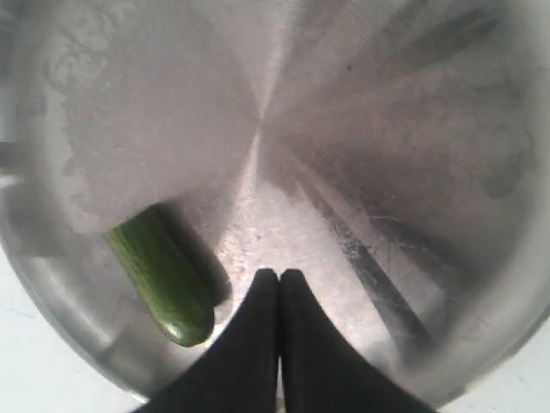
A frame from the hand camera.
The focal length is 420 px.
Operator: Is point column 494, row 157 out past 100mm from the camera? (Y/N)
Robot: Y
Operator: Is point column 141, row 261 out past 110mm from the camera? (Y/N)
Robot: Y
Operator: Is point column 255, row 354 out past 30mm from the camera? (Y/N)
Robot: Y
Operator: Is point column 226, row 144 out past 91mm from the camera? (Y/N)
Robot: Y
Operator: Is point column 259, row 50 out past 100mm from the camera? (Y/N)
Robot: Y
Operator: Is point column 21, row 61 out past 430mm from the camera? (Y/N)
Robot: N
